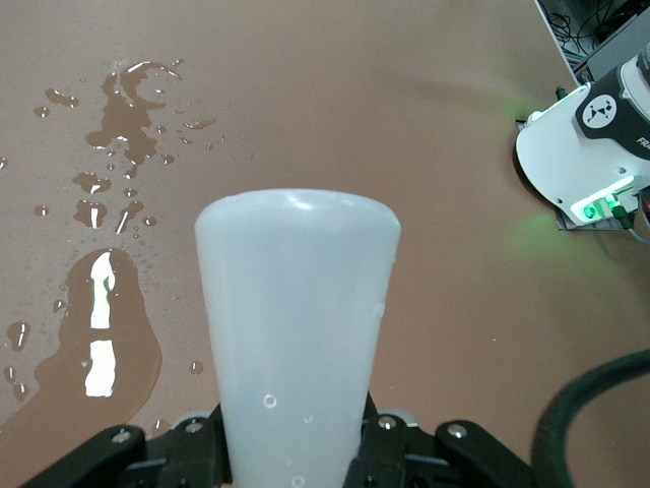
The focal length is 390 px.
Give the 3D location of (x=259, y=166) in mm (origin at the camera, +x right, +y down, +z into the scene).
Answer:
(-69, -81, 401)

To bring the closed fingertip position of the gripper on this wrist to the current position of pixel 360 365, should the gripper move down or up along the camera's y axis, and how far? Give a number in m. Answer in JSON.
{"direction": "up", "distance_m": 0.023}

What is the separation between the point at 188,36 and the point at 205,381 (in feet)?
1.212

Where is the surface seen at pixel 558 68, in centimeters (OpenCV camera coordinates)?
(42.3, -32.4, 71.3)

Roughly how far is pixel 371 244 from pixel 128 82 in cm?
37.5

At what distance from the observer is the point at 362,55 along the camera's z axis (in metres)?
0.528

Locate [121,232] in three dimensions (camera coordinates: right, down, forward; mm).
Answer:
(-172, -11, 326)

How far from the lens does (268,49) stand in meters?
0.471

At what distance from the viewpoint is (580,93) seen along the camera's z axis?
1.645 ft

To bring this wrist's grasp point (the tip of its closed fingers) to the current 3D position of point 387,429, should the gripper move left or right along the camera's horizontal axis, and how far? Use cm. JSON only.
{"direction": "right", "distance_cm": 2.8}

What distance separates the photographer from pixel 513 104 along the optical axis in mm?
613

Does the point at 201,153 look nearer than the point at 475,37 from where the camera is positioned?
Yes

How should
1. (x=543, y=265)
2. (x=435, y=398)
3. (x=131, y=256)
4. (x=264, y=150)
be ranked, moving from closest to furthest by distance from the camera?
(x=131, y=256) → (x=435, y=398) → (x=264, y=150) → (x=543, y=265)

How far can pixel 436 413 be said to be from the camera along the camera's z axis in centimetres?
36.2

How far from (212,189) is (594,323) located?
480mm

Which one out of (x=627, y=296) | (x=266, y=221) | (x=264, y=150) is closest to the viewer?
(x=266, y=221)

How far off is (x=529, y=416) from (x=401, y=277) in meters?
0.192

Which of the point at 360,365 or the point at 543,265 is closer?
the point at 360,365

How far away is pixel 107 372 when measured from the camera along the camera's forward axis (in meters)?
0.283

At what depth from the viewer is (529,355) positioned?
42.9cm

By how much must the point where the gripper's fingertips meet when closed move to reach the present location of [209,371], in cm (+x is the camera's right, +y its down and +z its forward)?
(-8.2, 3.9, 14.4)

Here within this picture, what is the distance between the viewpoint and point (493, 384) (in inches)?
15.64

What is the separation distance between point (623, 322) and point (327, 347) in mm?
554

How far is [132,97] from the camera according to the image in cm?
38.0

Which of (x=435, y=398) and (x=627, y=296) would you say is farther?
(x=627, y=296)

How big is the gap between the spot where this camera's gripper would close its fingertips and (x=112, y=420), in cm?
18.9

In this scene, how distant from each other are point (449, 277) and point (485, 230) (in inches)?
3.72
